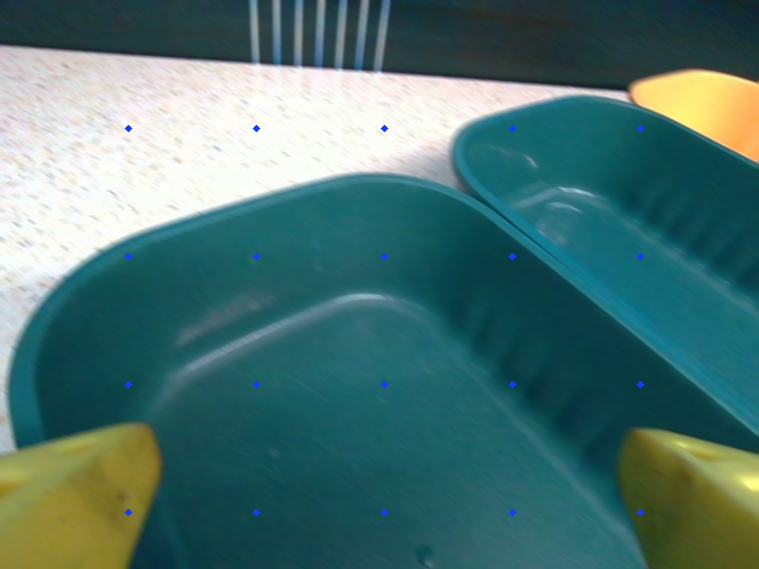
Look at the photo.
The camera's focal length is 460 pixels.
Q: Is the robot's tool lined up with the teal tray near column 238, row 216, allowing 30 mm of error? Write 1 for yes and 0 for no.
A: 0
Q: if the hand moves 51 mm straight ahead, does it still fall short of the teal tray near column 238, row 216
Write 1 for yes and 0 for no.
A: 1
